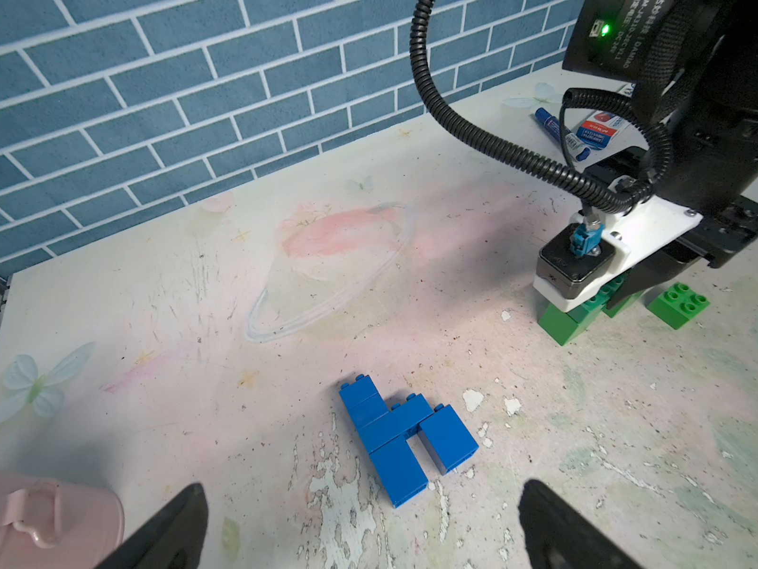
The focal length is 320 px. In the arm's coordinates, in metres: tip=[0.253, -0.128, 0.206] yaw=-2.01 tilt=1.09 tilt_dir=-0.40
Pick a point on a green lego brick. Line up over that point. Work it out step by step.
Green lego brick: pixel (681, 303)
Spot straight below the gripper: (385, 526)
Gap right in the image ≈ 0.296 m
Gap up in the image ≈ 0.165 m
Image right, in the arm's axes = (cos(yaw), sin(yaw)) = (cos(-2.01), sin(-2.01)) = (-0.425, -0.905)
Image up, in the arm's axes = (-sin(yaw), cos(yaw)) = (0.905, -0.425)
Move = gap right · image right + gap up · image up = 0.296 · (-0.425, -0.905) + 0.165 · (0.905, -0.425) = (0.024, -0.338) m
Goal = tip + move = (0.253, -0.128) + (0.024, -0.338) = (0.277, -0.466) m
Length of the move = √(0.024² + (-0.338)²) = 0.339 m
Lined up before moving (within 0.02 m)? 0.339 ≥ 0.02, so no
